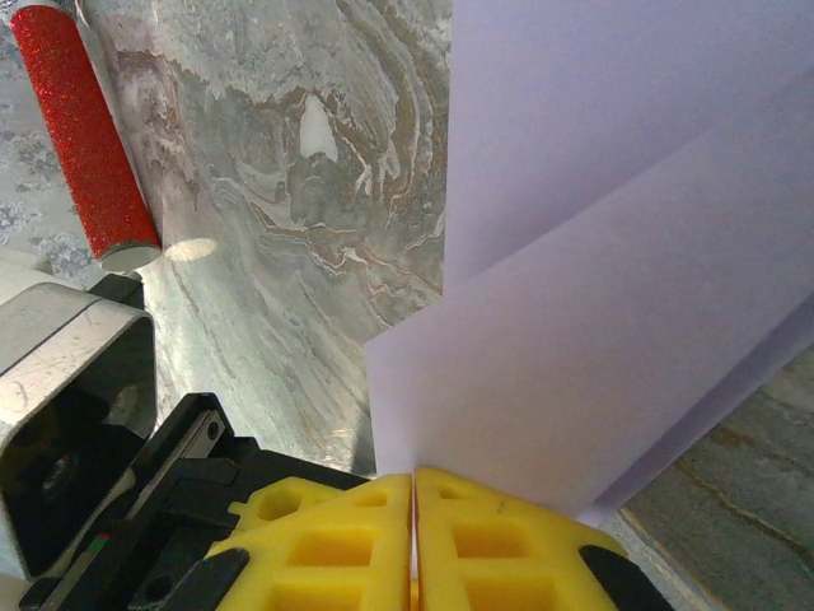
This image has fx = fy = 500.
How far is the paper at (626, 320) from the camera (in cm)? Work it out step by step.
Real size: about 3.5 cm
Edge pixels: (566, 223), (685, 415)
Size in pixels = sqrt((685 - 566)^2 + (415 - 223)^2) = 226 px
Depth = focal length * real size / size in pixels = 500 * 3.5 / 226 = 7.7 cm
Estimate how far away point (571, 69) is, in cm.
7.9
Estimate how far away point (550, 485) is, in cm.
8.8
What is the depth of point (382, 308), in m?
0.137
